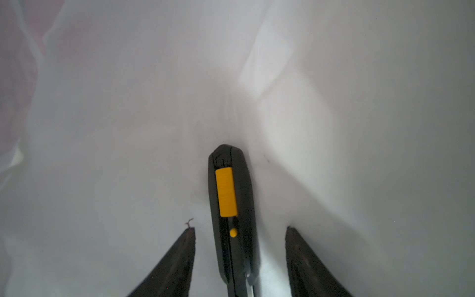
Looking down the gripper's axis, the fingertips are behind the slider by 0.03 meters.
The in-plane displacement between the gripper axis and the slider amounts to 0.01 meters left and 0.01 meters up.
